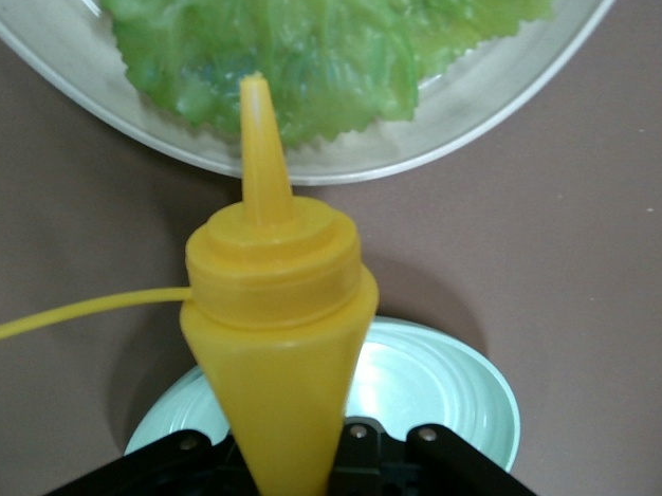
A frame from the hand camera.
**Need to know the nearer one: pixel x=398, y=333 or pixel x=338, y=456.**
Pixel x=338, y=456 is closest.

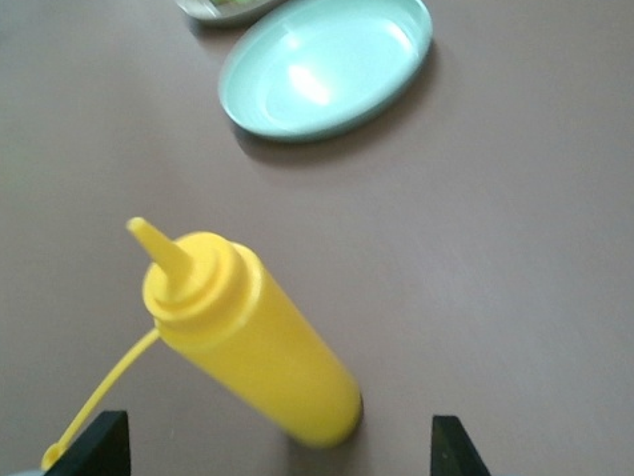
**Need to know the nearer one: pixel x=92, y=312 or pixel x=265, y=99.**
Pixel x=92, y=312 is closest.

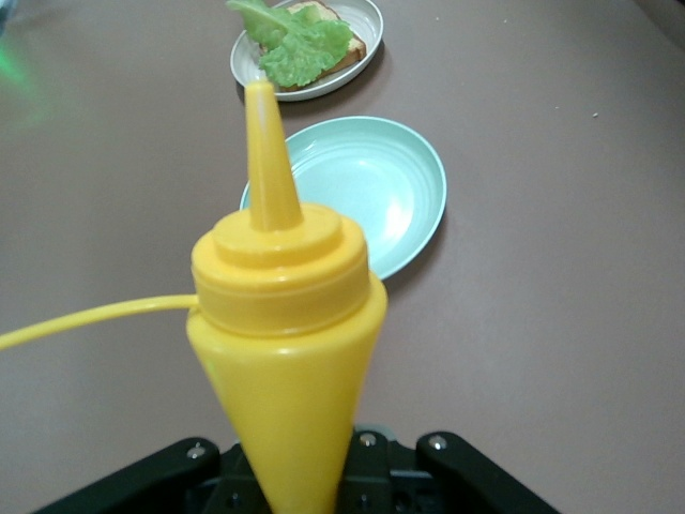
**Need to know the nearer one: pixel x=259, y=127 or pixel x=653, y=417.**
Pixel x=259, y=127 is closest.

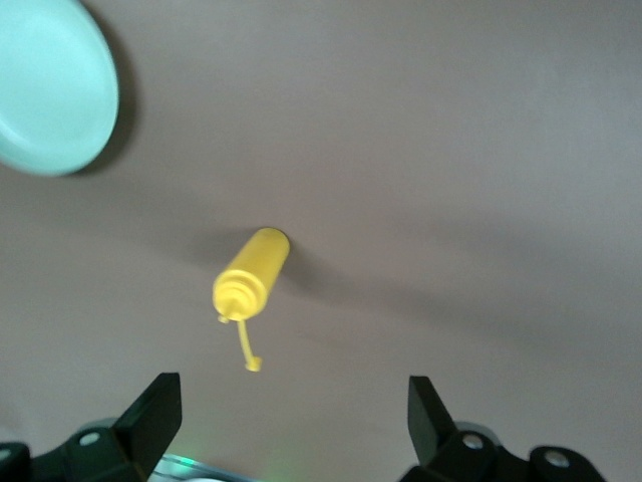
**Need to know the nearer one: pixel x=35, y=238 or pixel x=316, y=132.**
Pixel x=316, y=132 is closest.

